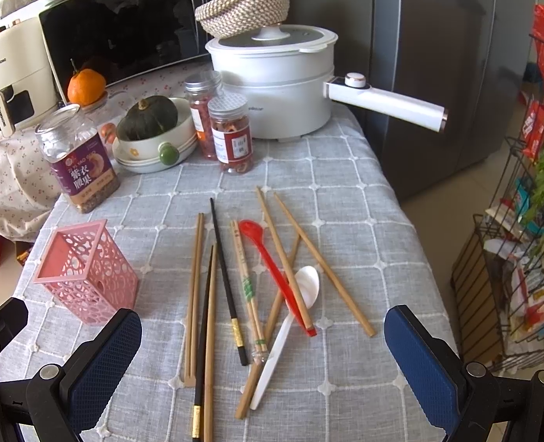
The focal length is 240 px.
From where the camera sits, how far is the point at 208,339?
26.9cm

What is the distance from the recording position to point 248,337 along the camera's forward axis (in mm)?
275

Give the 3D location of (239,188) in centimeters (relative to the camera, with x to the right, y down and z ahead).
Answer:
(-5.1, -5.1, 43.7)

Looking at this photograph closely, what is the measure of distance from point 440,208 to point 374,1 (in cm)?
64.7

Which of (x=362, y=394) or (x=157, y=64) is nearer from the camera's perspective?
(x=362, y=394)

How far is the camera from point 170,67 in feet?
2.001

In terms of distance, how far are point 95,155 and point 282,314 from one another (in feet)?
1.231

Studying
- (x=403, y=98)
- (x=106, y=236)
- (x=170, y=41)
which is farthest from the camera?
(x=170, y=41)

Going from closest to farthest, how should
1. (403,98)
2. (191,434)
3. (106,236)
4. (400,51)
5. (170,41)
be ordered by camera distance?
(191,434) → (106,236) → (403,98) → (400,51) → (170,41)

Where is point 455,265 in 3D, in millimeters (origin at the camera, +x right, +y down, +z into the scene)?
(454, 108, 595)

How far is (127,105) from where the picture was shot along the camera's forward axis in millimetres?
558

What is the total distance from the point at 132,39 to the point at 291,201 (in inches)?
20.31

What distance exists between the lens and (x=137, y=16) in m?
0.456

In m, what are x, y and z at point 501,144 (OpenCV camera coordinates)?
(1.146, -0.378, 1.044)

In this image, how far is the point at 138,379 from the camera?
23.9 cm

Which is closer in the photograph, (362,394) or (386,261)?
(362,394)

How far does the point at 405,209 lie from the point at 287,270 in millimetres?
627

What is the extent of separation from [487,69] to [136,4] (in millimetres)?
985

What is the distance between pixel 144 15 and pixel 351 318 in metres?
0.688

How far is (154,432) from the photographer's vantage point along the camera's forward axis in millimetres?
200

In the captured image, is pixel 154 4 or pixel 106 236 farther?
pixel 154 4

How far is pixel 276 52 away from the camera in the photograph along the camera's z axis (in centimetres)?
37.3

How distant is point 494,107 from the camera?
0.772 meters
